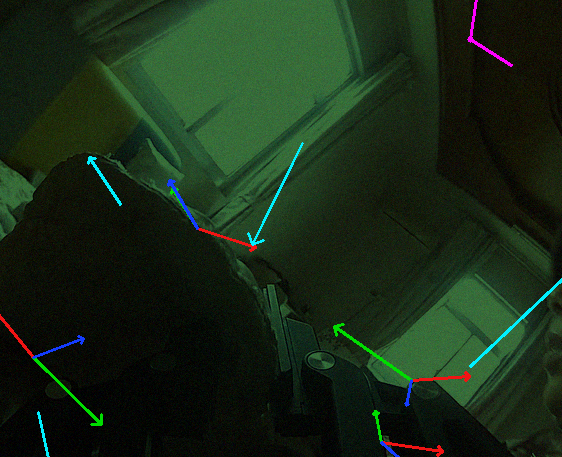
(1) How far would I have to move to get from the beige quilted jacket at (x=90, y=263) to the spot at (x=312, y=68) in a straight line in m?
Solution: 2.48
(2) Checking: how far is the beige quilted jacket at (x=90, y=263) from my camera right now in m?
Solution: 0.08
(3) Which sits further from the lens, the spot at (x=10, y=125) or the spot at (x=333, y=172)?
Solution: spot at (x=333, y=172)
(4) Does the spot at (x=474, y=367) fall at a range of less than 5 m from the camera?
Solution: Yes.
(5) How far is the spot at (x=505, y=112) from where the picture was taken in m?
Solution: 2.17
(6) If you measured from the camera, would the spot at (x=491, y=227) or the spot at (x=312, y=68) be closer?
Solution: spot at (x=312, y=68)
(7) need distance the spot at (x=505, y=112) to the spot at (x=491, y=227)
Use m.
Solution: 1.53
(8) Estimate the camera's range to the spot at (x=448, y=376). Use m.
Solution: 2.98
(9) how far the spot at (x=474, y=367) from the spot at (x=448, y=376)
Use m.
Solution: 0.31
